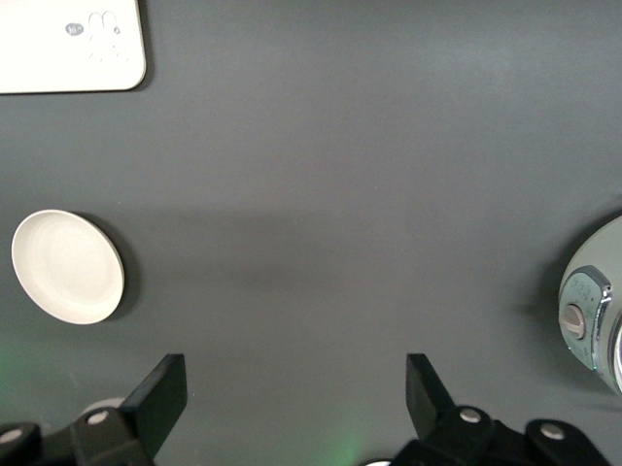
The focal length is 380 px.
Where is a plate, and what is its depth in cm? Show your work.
Position in the image: (66, 265)
Endpoints: (22, 221), (113, 311)
Size in pixels = √((113 − 22)² + (311 − 221)²) = 128 px
Actual size ≈ 19.9 cm
Distance from the camera = focal length × actual size ÷ size in pixels = 380 × 19.9 ÷ 128 = 59.1 cm
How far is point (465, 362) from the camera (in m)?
0.57
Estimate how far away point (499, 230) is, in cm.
49.8
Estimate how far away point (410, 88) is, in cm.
46.4
